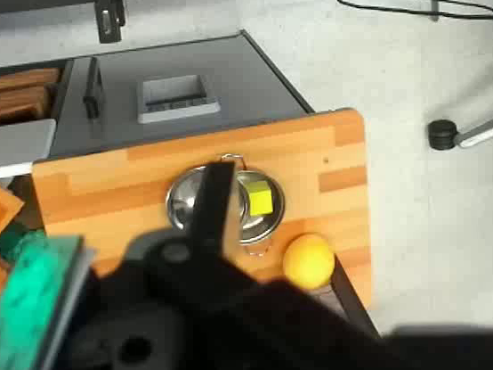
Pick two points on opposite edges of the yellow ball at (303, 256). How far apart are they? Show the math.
Physical span ~ 6.6 cm
Opposite edges: (290, 243), (328, 281)
Span in the image = sqrt((328 - 290)**2 + (281 - 243)**2) = 54 px
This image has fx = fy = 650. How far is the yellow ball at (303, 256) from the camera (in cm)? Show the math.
Distance = focal length * physical span / span in the image = 650 * 6.6 / 54 = 79.4 cm
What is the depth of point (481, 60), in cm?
142.4
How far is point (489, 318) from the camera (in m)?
1.70
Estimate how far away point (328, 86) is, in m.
1.36
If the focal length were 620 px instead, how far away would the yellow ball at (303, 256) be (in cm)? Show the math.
Distance = focal length * physical span / span in the image = 620 * 6.6 / 54 = 75.8 cm
